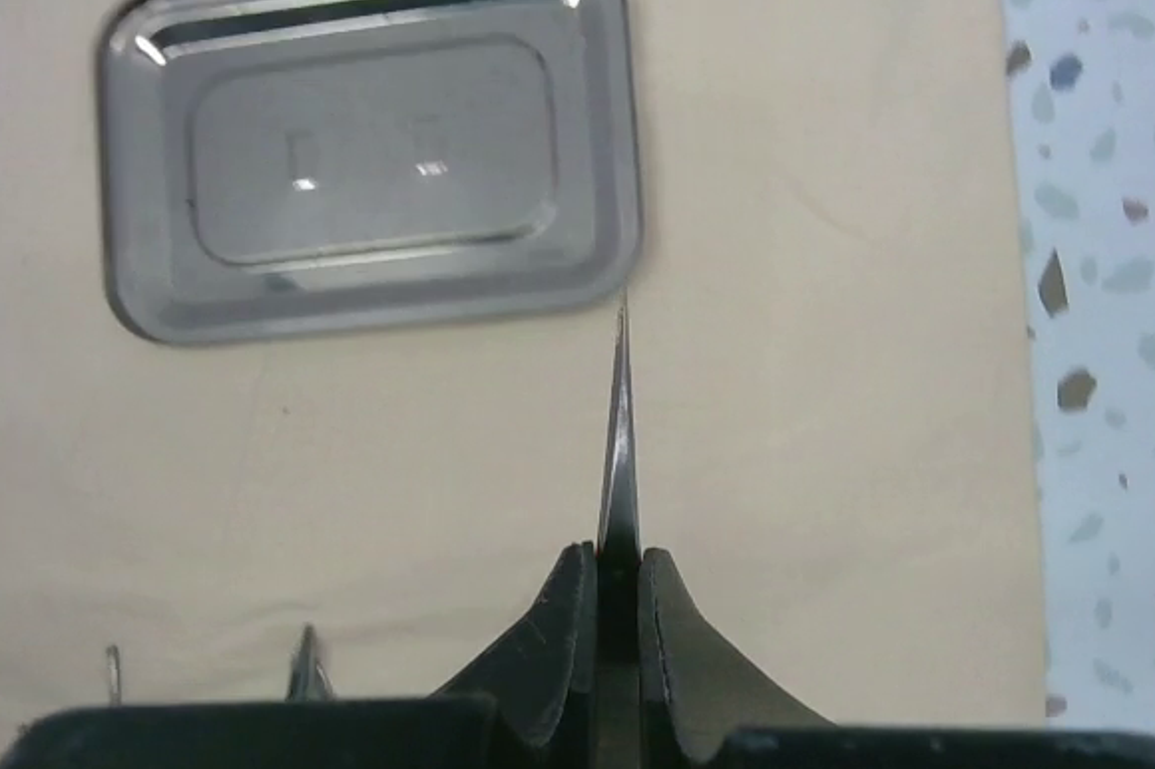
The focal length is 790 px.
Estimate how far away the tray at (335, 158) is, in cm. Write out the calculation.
Physical span ≈ 24.6 cm
Opposite edges: (105, 172), (633, 136)
Span in the image = √((633 − 105)² + (172 − 136)²) = 529 px
Depth = focal length × physical span / span in the image = 790 × 24.6 / 529 = 36.7 cm
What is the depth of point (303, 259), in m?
0.351
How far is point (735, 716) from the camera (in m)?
0.075
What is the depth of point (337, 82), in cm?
35.2
